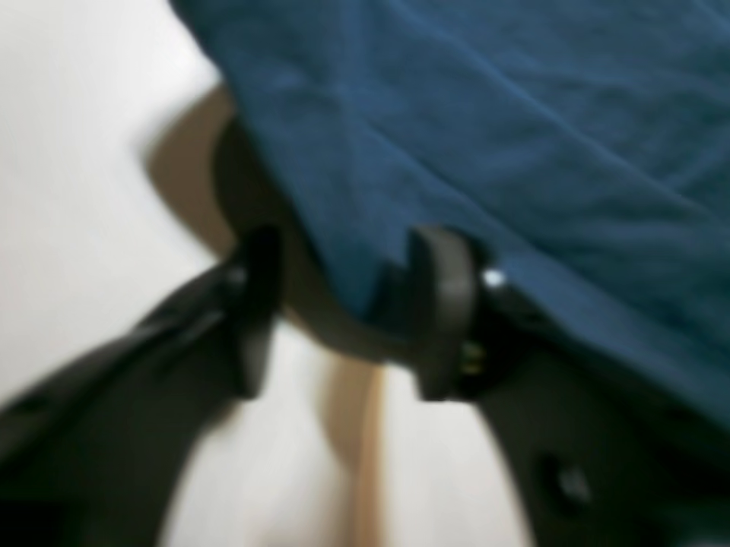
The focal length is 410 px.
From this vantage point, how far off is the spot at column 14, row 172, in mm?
104 mm, roughly.
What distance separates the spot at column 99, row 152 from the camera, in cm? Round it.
Depth: 11 cm.
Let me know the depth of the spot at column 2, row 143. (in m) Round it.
I'd estimate 0.10 m.
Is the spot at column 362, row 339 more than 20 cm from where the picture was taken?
No.
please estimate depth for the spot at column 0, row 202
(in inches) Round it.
Somewhere near 4 in.
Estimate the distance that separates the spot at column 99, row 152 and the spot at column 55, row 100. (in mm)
It comes to 17 mm.
